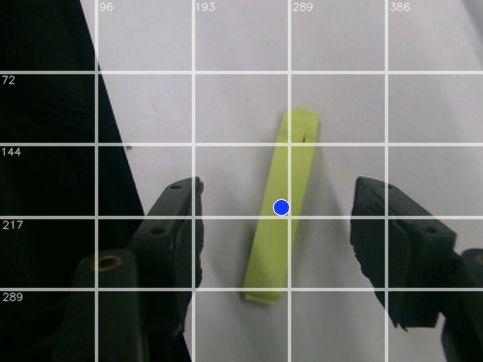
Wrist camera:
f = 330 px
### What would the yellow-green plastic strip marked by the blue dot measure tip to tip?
2.7 inches.

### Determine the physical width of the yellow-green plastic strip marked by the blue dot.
0.5 inches.

